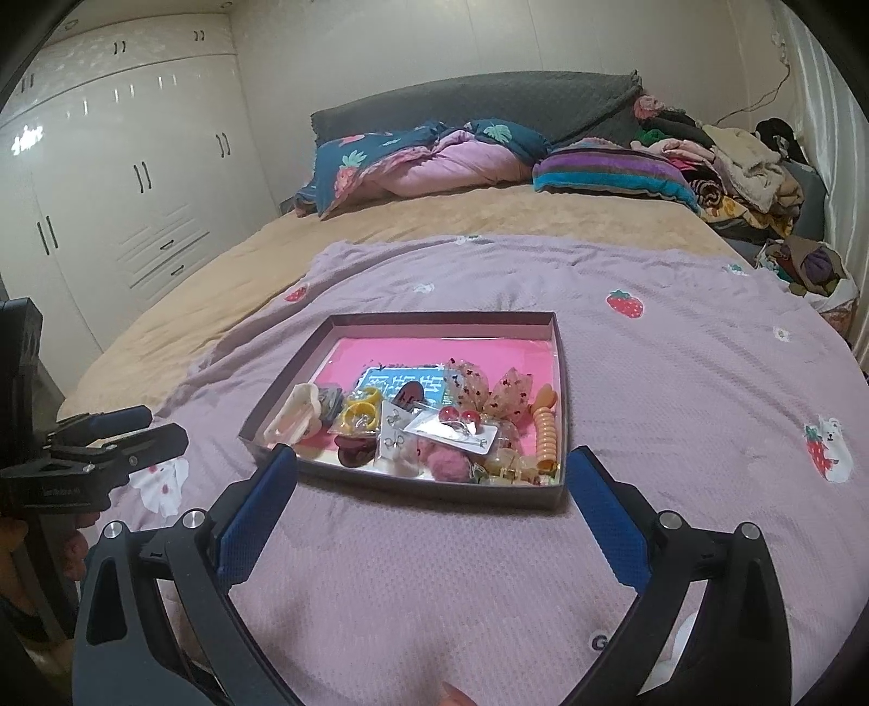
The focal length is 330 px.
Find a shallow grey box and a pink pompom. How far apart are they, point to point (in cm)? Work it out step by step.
Shallow grey box: pixel (433, 325), depth ≈ 42.3 cm
Pink pompom: pixel (448, 464), depth ≈ 24.5 cm
Gap across the image ≈ 12.3 cm
Depth gap = 42.3 − 24.5 = 17.8 cm
Straight-line distance = √(gap across the image² + depth gap²) = √(12.3² + 17.8²) = 21.6 cm
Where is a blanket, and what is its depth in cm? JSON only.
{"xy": [372, 597], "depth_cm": 19.3}
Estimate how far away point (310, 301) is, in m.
0.586
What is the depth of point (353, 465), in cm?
28.8
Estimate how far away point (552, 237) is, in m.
0.654
